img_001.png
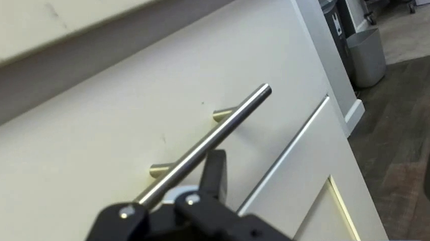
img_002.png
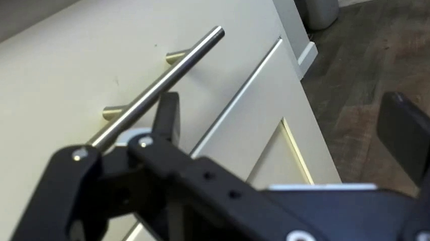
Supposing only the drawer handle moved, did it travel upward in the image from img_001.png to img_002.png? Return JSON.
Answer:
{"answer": "yes"}
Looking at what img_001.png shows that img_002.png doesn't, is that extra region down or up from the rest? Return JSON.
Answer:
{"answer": "up"}
